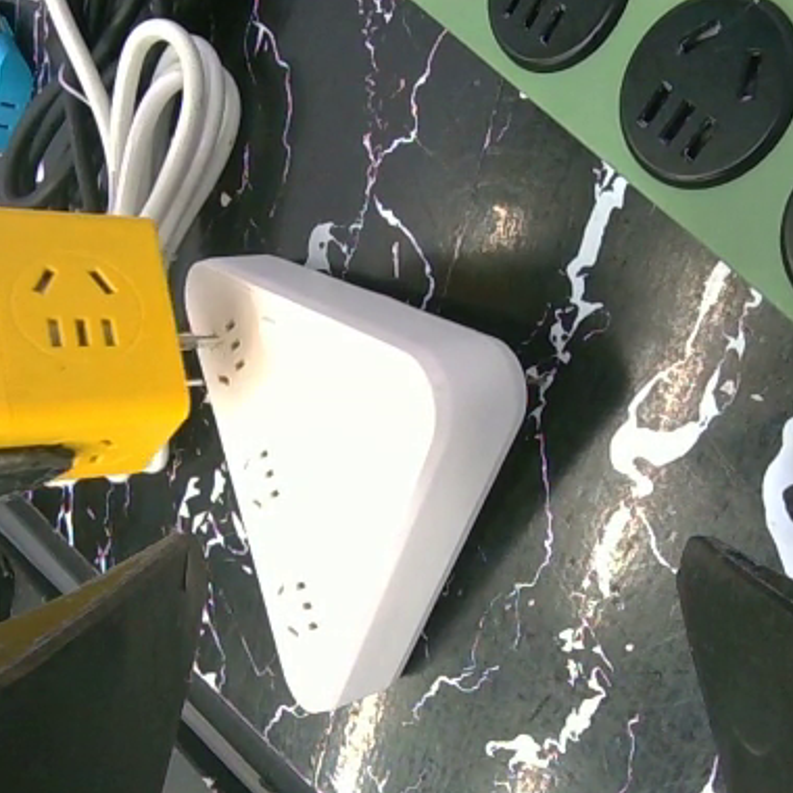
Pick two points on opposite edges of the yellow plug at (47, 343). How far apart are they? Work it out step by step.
Actual size ≈ 6.0 cm
Endpoints: (47, 213), (47, 443)
Apparent size = 443 - 213 = 230 px
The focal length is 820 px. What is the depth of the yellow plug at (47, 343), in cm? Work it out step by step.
Depth = focal length × actual size / apparent size = 820 × 6.0 / 230 = 21.4 cm
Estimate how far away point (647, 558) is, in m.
0.21
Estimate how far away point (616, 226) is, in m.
0.21
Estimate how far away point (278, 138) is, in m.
0.28
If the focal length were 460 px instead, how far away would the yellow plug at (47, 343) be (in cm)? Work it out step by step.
Depth = focal length × actual size / apparent size = 460 × 6.0 / 230 = 12.0 cm
